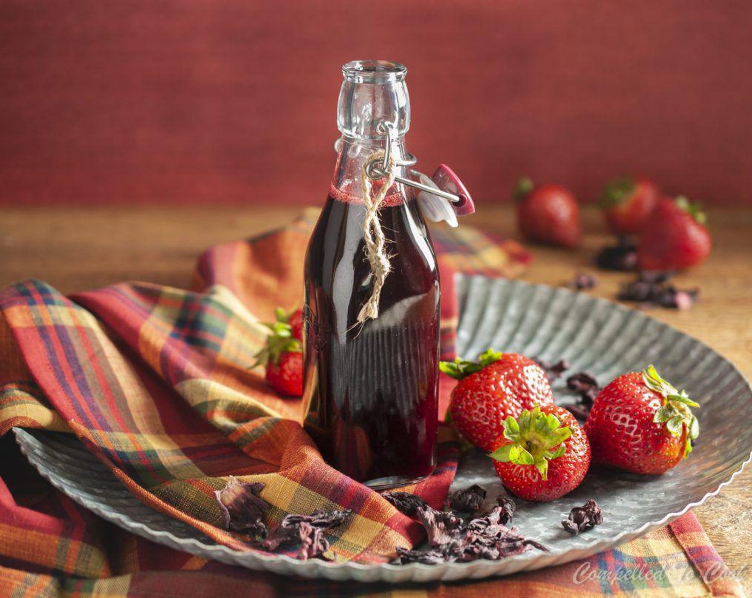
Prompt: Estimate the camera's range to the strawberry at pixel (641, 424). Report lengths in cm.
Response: approx. 58.0 centimetres

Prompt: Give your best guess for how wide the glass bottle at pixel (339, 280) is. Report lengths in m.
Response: approx. 0.057 metres

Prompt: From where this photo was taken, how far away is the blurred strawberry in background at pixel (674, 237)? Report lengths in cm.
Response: approx. 87.8 centimetres

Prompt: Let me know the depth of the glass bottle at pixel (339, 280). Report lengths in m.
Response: approx. 0.562 metres

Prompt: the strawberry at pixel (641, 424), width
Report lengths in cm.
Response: approx. 4.5 centimetres

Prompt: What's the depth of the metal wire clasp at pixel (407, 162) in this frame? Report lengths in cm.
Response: approx. 55.6 centimetres

